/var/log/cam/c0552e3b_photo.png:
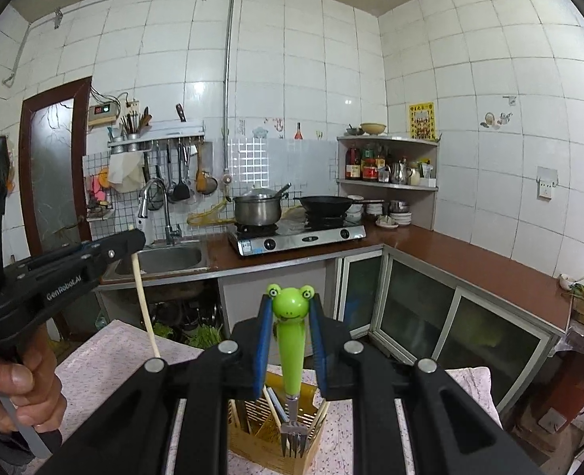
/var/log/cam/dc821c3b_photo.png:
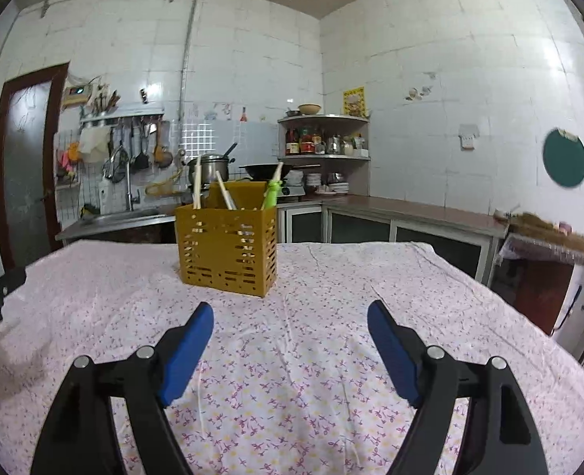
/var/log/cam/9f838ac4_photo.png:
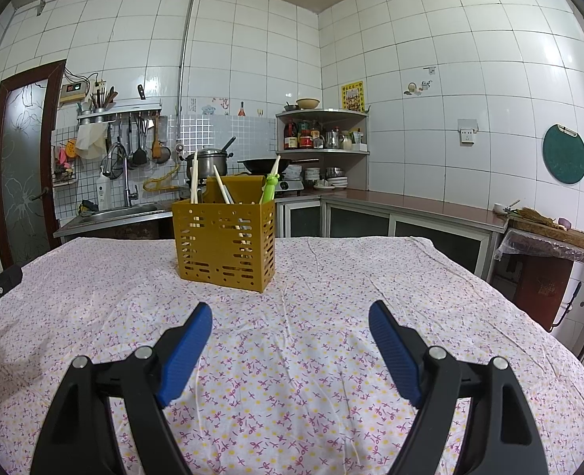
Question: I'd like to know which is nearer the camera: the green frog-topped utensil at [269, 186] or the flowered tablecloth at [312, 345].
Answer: the flowered tablecloth

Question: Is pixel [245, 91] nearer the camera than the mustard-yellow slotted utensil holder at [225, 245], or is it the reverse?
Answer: the mustard-yellow slotted utensil holder at [225, 245]

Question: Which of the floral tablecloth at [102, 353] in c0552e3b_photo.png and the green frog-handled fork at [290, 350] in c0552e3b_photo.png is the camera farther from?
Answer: the floral tablecloth

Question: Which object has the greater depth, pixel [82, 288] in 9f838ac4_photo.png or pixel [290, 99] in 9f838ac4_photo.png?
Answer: pixel [290, 99] in 9f838ac4_photo.png

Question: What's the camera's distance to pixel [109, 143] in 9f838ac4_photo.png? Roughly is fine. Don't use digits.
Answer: one hundred fourteen centimetres

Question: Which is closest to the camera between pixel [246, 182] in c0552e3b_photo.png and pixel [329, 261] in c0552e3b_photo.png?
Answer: pixel [329, 261] in c0552e3b_photo.png

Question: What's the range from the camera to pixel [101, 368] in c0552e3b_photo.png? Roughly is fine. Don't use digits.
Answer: forty centimetres

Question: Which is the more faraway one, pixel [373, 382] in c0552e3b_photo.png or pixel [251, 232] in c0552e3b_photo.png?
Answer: pixel [251, 232] in c0552e3b_photo.png

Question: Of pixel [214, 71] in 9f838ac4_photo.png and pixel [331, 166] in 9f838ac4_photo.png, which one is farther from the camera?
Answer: pixel [331, 166] in 9f838ac4_photo.png

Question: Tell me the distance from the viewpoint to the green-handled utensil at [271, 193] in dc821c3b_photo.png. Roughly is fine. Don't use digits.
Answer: forty centimetres

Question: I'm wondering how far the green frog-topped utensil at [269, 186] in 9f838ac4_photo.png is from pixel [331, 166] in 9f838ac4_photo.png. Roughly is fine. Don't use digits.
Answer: one hundred eighty-nine centimetres

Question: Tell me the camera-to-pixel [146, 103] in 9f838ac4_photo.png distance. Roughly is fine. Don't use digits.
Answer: one hundred twenty-one centimetres

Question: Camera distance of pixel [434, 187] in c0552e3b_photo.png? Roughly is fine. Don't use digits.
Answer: one hundred forty-nine centimetres

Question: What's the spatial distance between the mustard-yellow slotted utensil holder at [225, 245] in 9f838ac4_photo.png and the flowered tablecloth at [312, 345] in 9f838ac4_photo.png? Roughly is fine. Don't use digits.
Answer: twenty centimetres

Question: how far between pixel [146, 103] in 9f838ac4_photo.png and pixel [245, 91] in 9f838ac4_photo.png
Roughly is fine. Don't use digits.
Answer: seventy-eight centimetres

